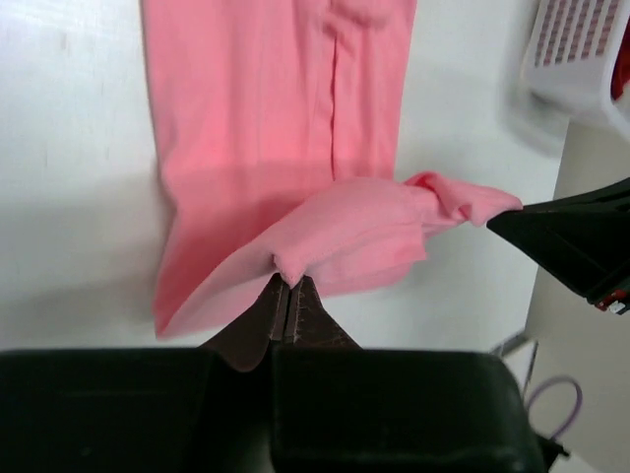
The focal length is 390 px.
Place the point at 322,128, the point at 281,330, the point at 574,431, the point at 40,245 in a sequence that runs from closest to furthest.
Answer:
the point at 281,330
the point at 40,245
the point at 322,128
the point at 574,431

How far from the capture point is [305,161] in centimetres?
29.1

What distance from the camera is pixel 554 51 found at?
1.414ft

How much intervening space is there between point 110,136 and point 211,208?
72 mm

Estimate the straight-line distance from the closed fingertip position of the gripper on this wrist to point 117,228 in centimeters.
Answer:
12.6

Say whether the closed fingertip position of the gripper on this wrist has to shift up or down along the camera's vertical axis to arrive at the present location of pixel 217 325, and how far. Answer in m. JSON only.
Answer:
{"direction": "down", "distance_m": 0.042}

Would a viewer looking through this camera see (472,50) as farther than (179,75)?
Yes

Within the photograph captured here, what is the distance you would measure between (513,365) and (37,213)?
2.489 ft

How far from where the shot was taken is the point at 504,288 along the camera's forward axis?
0.60 metres

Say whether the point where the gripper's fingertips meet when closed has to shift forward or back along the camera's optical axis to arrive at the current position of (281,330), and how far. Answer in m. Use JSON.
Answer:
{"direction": "back", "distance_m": 0.059}

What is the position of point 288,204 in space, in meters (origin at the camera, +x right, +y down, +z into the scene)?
(-0.014, -0.027, 0.290)

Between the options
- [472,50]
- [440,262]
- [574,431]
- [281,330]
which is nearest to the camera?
[281,330]

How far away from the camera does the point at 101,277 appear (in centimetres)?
21.9

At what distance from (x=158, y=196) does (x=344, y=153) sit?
0.15 meters

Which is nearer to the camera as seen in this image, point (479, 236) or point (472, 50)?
point (472, 50)

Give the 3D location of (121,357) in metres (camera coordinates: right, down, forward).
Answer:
(-0.016, 0.010, 0.034)

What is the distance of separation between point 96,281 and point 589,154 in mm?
716

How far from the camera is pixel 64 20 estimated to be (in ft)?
0.59

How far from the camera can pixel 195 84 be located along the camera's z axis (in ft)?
0.74

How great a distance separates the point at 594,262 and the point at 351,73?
0.22 m

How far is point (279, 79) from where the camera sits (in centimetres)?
26.0

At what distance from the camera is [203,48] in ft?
0.73

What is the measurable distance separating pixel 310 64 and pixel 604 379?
28.63 inches

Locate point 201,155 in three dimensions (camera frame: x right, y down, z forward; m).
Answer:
(-0.066, -0.052, 0.238)

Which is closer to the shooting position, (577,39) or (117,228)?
(117,228)

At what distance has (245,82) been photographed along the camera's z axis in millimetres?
245

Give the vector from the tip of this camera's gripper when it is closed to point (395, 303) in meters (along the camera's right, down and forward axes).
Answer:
(0.099, 0.050, 0.265)
